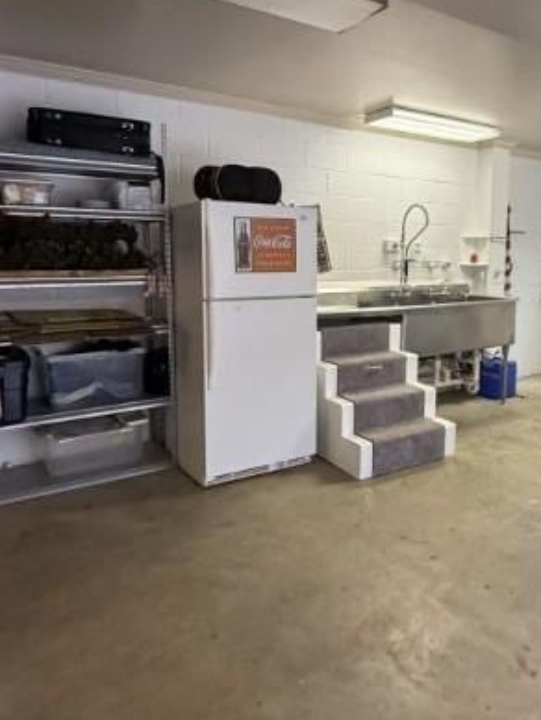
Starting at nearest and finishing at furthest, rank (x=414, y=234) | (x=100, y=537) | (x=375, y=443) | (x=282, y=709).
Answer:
(x=282, y=709), (x=100, y=537), (x=375, y=443), (x=414, y=234)

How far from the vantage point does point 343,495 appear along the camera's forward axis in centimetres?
310

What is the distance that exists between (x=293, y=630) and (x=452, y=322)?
3.08 metres

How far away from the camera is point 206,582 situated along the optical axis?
2381mm

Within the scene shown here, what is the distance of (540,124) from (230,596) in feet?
13.9

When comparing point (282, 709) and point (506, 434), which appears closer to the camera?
point (282, 709)

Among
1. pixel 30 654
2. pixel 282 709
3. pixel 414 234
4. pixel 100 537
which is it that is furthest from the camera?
pixel 414 234

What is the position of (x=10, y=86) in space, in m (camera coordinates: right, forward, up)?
(-1.45, 3.33, 1.57)

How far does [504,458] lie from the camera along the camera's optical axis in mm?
3579

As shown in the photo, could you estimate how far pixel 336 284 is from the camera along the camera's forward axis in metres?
4.61

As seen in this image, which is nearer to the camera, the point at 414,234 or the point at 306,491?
the point at 306,491

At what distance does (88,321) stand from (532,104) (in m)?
3.31

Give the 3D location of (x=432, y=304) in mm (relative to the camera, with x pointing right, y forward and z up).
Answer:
(1369, 4476, 467)

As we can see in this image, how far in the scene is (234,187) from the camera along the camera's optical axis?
3149 mm

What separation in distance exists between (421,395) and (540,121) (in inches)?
97.4

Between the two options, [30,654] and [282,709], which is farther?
[30,654]

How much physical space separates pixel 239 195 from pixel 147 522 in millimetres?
1809

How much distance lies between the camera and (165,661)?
195 cm

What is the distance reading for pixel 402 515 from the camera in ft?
9.31

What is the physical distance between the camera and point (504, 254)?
534 centimetres

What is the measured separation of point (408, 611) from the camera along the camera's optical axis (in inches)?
82.9

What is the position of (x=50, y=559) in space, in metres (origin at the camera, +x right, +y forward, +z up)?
(-0.92, 2.63, -0.86)

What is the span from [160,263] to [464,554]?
2352 millimetres
